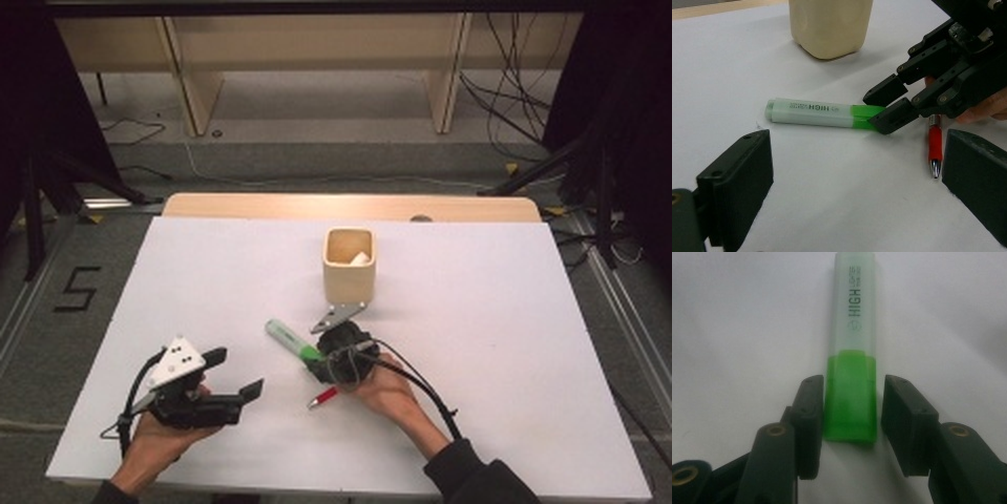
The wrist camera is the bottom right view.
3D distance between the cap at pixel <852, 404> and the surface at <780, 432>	0.032 m
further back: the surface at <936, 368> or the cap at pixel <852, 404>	the surface at <936, 368>
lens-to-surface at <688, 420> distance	0.114 m
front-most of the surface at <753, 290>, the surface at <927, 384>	the surface at <927, 384>
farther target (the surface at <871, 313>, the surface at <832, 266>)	the surface at <832, 266>
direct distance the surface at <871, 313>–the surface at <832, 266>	0.058 m
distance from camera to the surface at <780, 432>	0.067 m
